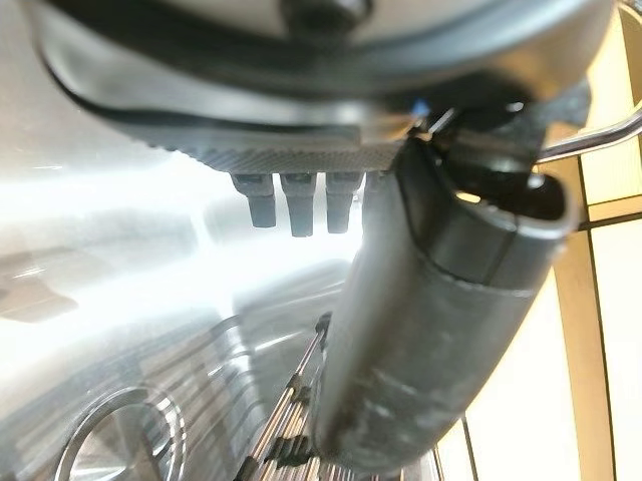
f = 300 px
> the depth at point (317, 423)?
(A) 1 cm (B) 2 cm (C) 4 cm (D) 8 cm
D
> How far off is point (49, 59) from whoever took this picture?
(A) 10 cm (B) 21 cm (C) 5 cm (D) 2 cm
C
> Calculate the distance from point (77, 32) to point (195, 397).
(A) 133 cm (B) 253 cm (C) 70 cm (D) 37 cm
D
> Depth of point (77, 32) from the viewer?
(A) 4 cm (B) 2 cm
A
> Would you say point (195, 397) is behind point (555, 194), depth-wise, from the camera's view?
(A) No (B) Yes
B
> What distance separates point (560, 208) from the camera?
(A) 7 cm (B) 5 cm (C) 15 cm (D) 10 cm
B
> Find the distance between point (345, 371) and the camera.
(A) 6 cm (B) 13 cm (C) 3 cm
A
